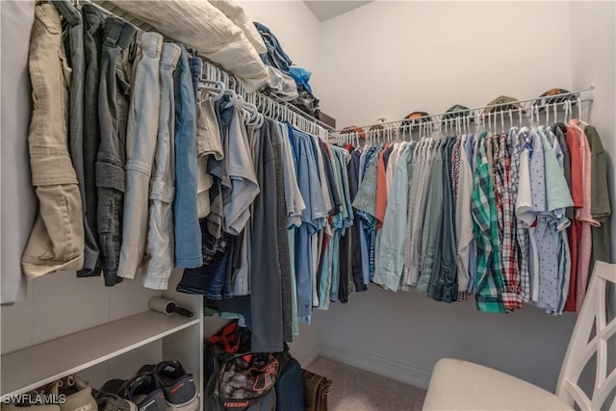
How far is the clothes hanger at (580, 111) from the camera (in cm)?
118.9
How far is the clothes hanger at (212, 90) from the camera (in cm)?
86.4
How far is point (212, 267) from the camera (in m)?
0.848
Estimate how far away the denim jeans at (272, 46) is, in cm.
136.2
